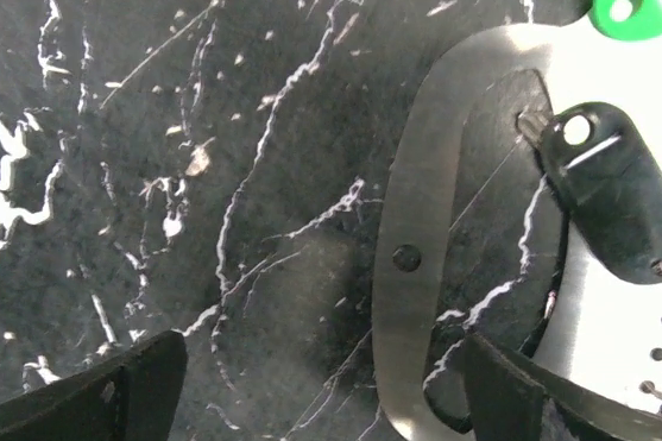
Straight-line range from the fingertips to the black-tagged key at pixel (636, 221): 8.9 centimeters.
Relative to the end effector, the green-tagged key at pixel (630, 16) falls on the right.
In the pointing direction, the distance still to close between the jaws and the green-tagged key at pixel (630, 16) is 3.4 centimeters.
